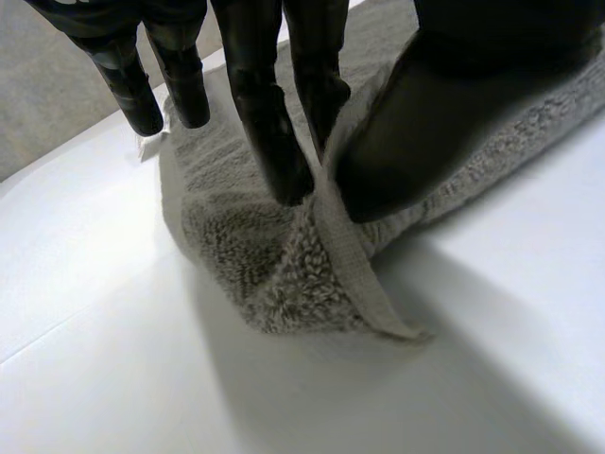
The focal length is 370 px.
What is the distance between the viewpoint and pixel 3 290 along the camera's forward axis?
273 mm

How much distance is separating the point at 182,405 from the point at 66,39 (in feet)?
2.090

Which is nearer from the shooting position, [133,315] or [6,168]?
[133,315]

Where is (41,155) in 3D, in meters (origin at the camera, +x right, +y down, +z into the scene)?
(-0.445, -0.127, 0.624)

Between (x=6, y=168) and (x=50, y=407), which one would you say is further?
(x=6, y=168)

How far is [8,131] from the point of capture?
0.594 metres

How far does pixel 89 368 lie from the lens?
0.644 feet

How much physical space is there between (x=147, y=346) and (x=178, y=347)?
1.9cm

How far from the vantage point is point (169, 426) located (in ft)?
0.530

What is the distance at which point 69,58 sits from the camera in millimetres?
584

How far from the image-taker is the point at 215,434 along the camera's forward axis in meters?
0.153

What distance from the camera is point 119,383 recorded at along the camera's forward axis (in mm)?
184

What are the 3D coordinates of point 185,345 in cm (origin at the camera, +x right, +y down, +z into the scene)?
(-6.0, 5.9, 18.8)

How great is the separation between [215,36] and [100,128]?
25.5cm

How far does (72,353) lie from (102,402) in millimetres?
44

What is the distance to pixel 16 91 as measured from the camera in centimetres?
57.5

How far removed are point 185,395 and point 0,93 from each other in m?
0.643

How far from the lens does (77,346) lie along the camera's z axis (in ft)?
0.686

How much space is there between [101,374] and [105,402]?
0.67 inches

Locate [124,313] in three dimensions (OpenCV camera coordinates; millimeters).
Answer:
(-104, 49, 215)
